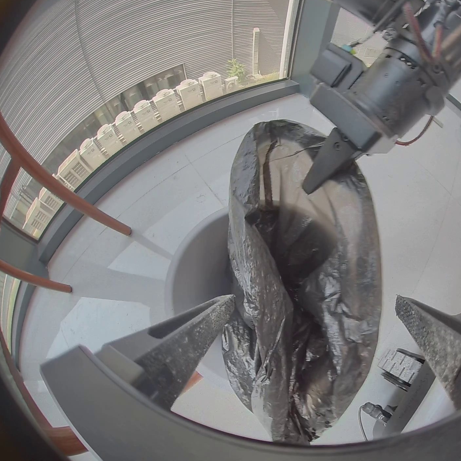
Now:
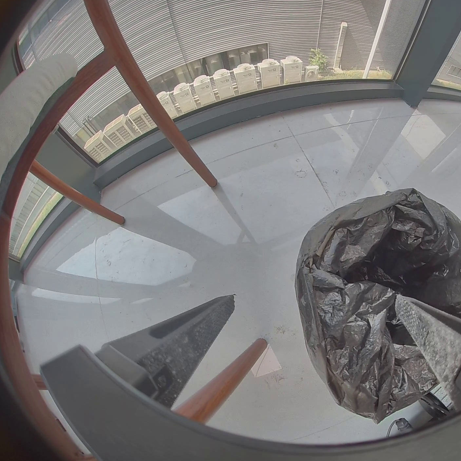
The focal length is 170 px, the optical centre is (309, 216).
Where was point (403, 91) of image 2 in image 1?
[298, 86]
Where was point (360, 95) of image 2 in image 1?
[255, 102]
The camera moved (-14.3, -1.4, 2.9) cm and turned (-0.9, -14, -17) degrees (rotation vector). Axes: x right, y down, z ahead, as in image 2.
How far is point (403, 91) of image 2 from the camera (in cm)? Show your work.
In image 1: (298, 86)
Lens distortion: too large to triangulate
Depth by eye ~ 68.2 cm
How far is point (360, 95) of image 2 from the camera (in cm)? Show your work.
In image 1: (255, 102)
Lens distortion: too large to triangulate
Depth by eye ~ 64.3 cm
